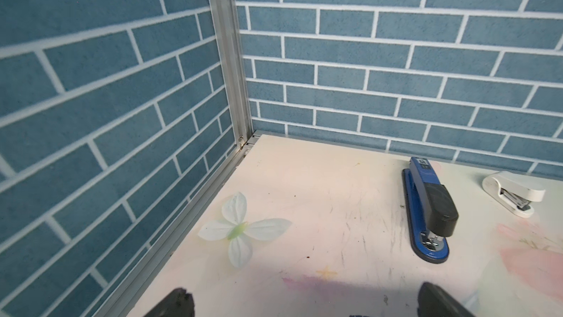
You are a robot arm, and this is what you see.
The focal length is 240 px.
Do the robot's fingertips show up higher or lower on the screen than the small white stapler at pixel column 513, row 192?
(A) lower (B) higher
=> A
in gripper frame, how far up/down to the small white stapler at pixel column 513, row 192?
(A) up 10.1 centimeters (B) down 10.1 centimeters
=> B
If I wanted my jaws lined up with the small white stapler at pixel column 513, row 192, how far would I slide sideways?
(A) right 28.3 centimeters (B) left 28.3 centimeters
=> A
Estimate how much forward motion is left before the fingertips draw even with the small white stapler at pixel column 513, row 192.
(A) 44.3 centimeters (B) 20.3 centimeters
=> B
